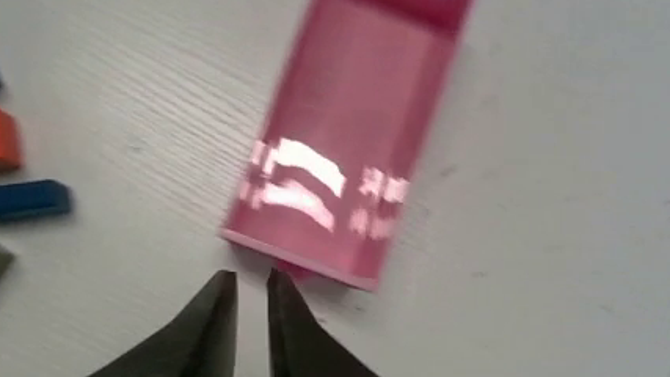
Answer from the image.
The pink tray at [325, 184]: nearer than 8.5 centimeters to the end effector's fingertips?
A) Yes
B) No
B) No

